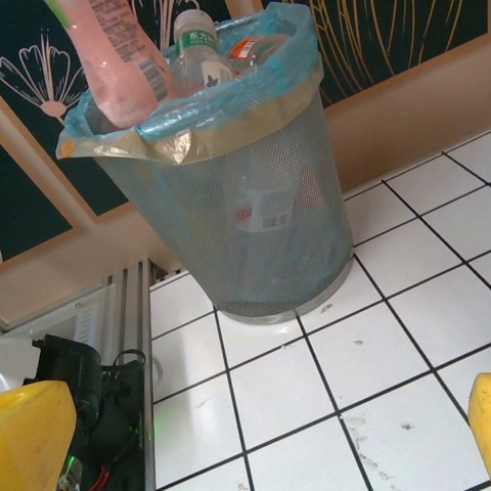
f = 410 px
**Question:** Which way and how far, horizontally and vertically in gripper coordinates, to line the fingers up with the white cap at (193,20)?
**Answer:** 5.5 cm left, then 9.3 cm up

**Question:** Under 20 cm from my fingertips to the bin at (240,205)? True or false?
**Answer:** False

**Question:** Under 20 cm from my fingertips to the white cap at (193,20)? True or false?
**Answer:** False

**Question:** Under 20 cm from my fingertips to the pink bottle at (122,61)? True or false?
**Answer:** False

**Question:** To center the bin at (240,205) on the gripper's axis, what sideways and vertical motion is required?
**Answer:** 2.0 cm left, then 5.5 cm down

